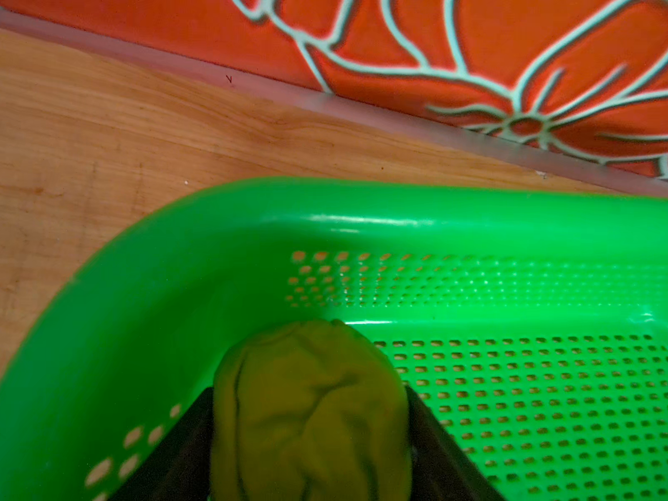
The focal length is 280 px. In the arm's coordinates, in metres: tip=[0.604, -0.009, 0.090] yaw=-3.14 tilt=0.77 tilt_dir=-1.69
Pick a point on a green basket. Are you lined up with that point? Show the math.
Green basket: pixel (526, 301)
Going straight down, the gripper lands at: (304, 403)
Error right in the image: about 0.131 m
Error up in the image: about 0.037 m
Image right, in the arm's axes = (cos(yaw), sin(yaw)) = (cos(-3.14), sin(-3.14)) = (-1.000, -0.002)
Image up, in the arm's axes = (-sin(yaw), cos(yaw)) = (0.002, -1.000)
Move = error right * image right + error up * image up = 0.131 * (-1.000, -0.002) + 0.037 * (0.002, -1.000) = (-0.131, -0.037) m
Target = tip + move = (0.604, -0.009) + (-0.131, -0.037) = (0.473, -0.046) m
Length of the move = sqrt((-0.131)^2 + (-0.037)^2) = 0.136 m
Lined up (within 0.02 m)? 0.136 >= 0.02, so no
